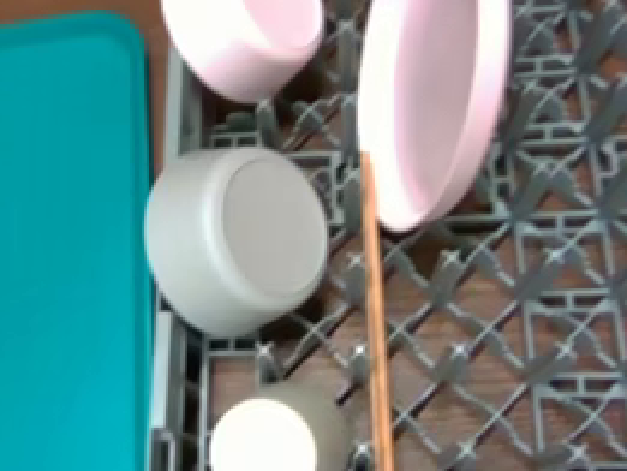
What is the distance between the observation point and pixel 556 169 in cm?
53.1

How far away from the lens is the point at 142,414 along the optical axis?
51.7 cm

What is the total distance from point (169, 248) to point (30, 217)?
19.8 cm

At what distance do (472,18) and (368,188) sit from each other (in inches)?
4.73

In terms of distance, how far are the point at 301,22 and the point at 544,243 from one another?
0.696 ft

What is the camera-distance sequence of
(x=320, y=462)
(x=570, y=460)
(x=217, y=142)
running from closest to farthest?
(x=320, y=462), (x=570, y=460), (x=217, y=142)

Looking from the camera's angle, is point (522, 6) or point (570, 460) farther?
point (522, 6)

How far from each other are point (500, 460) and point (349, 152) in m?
0.217

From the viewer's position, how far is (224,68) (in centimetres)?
49.8

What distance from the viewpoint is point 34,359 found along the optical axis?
0.534 m

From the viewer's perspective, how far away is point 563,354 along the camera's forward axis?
0.482 meters

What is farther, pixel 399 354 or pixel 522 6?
pixel 522 6

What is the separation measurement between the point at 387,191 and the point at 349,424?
0.149m

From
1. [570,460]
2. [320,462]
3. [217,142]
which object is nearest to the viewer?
[320,462]

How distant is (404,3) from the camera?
0.512 metres

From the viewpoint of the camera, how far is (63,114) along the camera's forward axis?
1.982 feet

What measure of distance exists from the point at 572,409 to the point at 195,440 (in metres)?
0.225

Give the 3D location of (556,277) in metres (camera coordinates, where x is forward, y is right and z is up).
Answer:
(0.530, 0.149, -0.027)

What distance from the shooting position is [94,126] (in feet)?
1.961

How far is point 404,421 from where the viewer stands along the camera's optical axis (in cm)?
50.2

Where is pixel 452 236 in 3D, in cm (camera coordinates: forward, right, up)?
(53.4, 8.7, -0.1)

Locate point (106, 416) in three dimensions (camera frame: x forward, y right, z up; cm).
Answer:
(51.8, -14.1, -12.5)
